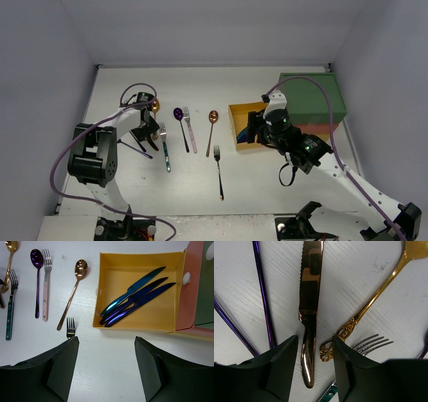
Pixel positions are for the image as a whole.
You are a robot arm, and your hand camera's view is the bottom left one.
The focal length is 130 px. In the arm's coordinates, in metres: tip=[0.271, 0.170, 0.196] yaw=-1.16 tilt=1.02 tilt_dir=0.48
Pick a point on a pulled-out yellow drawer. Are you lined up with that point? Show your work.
Pulled-out yellow drawer: pixel (134, 329)
Going straight down, the gripper lands at: (116, 341)
Error right in the image: about 0.044 m
Error up in the image: about 0.028 m
Image right, in the arm's axes = (cos(yaw), sin(yaw)) = (cos(-1.16), sin(-1.16)) = (0.399, -0.917)
Image up, in the arm's axes = (-sin(yaw), cos(yaw)) = (0.917, 0.399)
Move = error right * image right + error up * image up = 0.044 * (0.399, -0.917) + 0.028 * (0.917, 0.399) = (0.043, -0.029) m
Target = tip + move = (0.271, 0.170) + (0.043, -0.029) = (0.314, 0.141) m
Length of the move = sqrt(0.043^2 + (-0.029)^2) = 0.052 m
Lined up (within 0.02 m)? 0.052 >= 0.02, so no
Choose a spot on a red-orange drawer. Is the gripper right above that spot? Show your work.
Red-orange drawer: pixel (187, 305)
Going straight down, the gripper lands at: (116, 341)
Error right in the image: about 0.128 m
Error up in the image: about 0.056 m
Image right, in the arm's axes = (cos(yaw), sin(yaw)) = (cos(-1.16), sin(-1.16)) = (0.399, -0.917)
Image up, in the arm's axes = (-sin(yaw), cos(yaw)) = (0.917, 0.399)
Move = error right * image right + error up * image up = 0.128 * (0.399, -0.917) + 0.056 * (0.917, 0.399) = (0.102, -0.095) m
Target = tip + move = (0.271, 0.170) + (0.102, -0.095) = (0.373, 0.075) m
Length of the move = sqrt(0.102^2 + (-0.095)^2) = 0.139 m
Lined up (within 0.02 m)? 0.139 >= 0.02, so no
